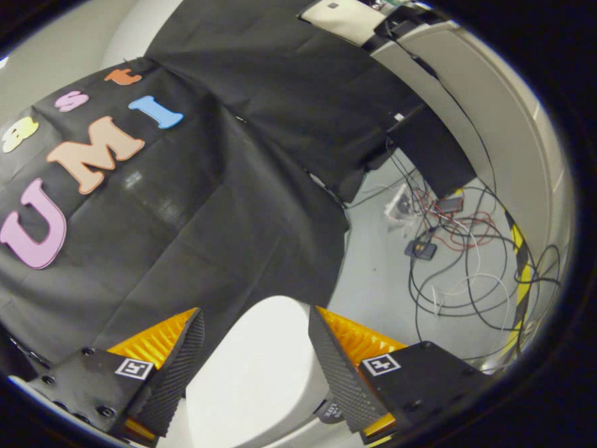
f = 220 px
From the lens, the spot at 82,310 is about 35.3 centimetres away.
The depth at the spot at 151,211 is 59.9 centimetres.
Measured in 3D, the distance from the spot at 158,232 to the spot at 151,211 is 8.6 centimetres.
